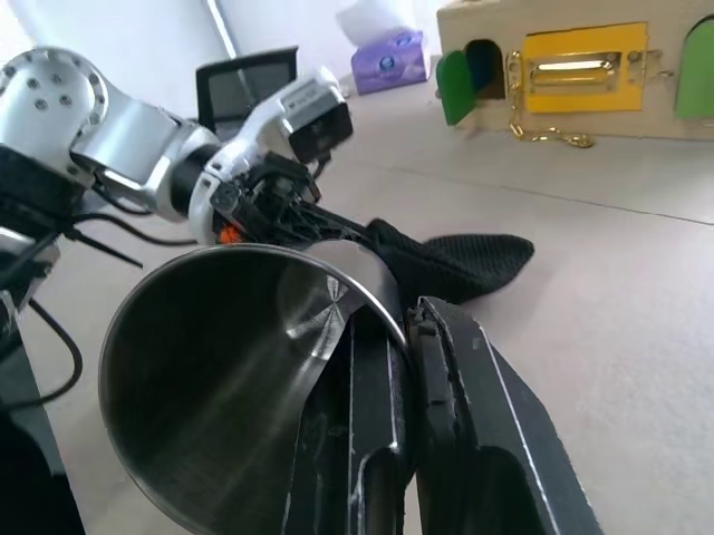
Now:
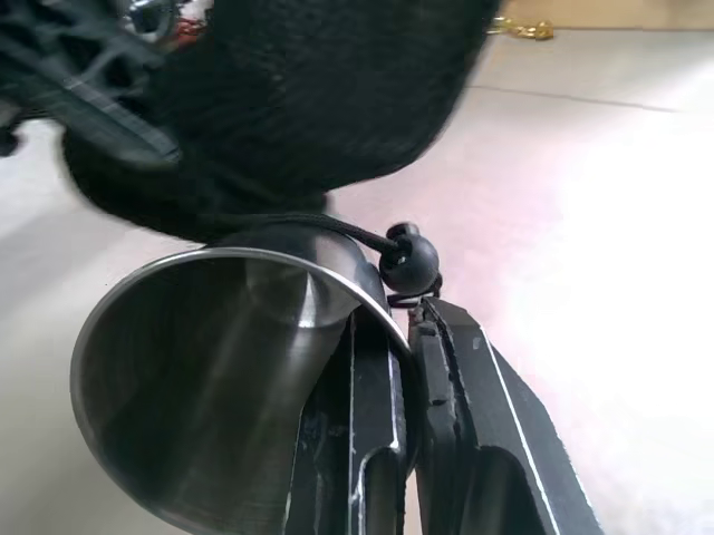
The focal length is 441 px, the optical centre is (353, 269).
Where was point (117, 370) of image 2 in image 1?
on the gripper
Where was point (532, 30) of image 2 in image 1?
[576, 139]
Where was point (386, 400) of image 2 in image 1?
on the gripper
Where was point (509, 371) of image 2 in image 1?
on the gripper
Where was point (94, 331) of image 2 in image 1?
on the gripper
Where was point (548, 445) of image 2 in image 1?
on the gripper
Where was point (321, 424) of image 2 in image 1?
on the gripper
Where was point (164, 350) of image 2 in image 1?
on the gripper
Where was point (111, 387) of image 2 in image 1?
on the gripper
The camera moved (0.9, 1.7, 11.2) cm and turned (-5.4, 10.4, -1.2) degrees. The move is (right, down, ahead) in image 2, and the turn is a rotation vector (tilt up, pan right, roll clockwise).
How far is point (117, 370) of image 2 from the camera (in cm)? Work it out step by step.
Match in image 1: it moves with the camera, so can't triangulate
Estimated depth: about 7.8 cm
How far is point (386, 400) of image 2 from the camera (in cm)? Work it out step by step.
Match in image 1: it moves with the camera, so can't triangulate
Estimated depth: about 6.0 cm
